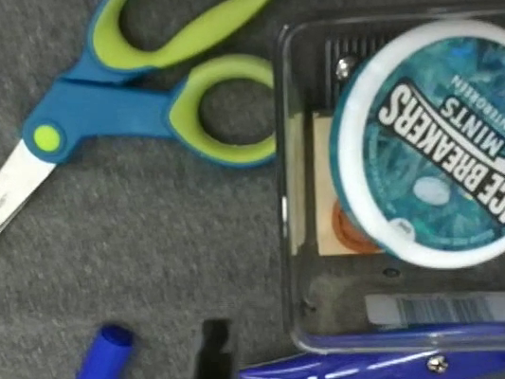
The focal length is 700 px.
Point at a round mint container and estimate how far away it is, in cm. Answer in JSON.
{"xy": [451, 120], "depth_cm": 19.9}
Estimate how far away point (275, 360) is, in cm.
31.1
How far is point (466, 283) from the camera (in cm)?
29.0
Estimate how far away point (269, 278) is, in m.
0.30
